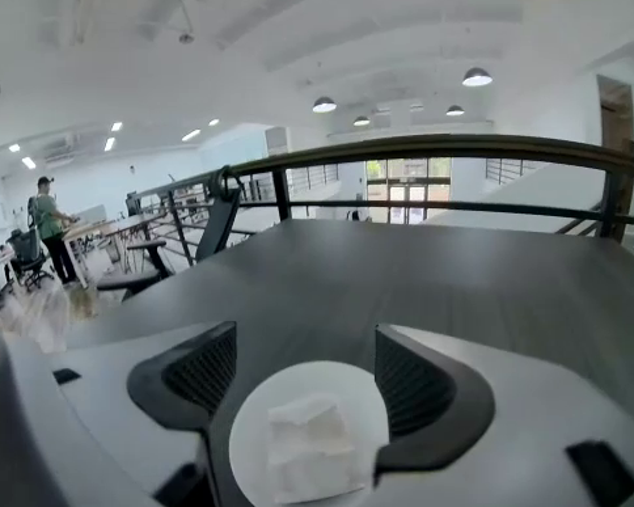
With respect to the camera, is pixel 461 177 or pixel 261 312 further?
pixel 461 177

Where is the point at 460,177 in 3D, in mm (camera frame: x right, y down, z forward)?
(5443, -2719, 6235)

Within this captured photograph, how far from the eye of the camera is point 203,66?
2590mm

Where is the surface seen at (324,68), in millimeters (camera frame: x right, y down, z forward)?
(256, -4983, 4054)

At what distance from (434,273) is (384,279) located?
0.338ft

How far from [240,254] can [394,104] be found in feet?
24.432

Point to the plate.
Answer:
(246,459)

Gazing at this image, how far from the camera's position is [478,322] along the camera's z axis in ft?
0.773

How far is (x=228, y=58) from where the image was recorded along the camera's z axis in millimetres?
2910

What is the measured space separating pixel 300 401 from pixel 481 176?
865.1 centimetres

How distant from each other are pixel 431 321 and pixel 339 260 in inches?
9.51

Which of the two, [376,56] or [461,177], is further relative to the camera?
[461,177]

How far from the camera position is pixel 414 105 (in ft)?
17.033

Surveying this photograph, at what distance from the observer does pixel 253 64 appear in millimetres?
3453

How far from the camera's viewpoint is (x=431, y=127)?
592.2 cm

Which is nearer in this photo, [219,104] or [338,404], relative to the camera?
[338,404]

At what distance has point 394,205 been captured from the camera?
29.55 inches

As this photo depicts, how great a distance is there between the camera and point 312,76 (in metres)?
4.402
